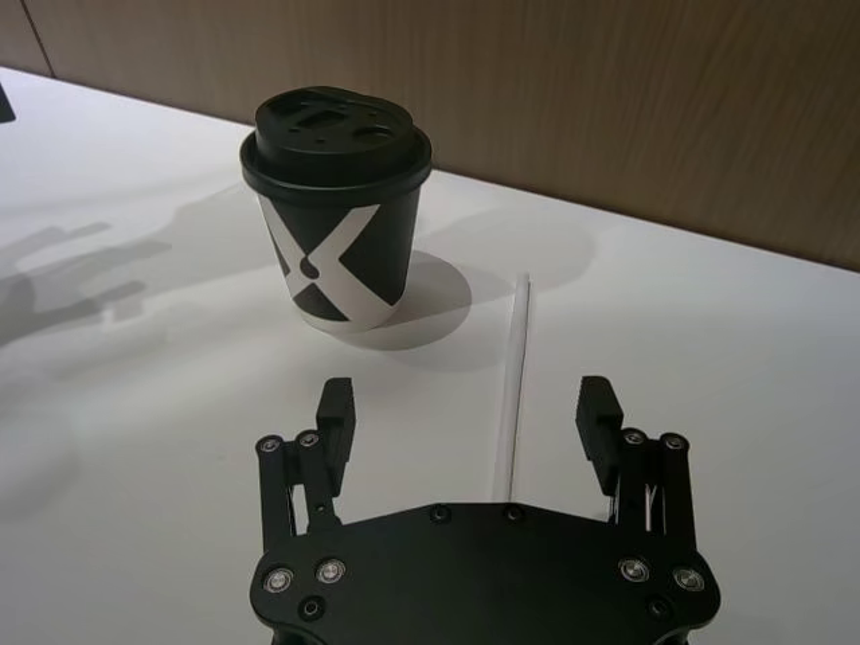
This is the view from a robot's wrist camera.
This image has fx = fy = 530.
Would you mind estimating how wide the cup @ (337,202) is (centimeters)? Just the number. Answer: 7.9
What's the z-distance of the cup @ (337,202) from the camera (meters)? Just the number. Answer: 0.228
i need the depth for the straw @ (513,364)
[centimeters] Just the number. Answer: 29.0
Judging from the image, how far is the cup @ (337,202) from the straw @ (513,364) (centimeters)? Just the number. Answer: 13.0
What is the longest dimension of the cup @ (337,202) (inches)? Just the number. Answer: 4.7
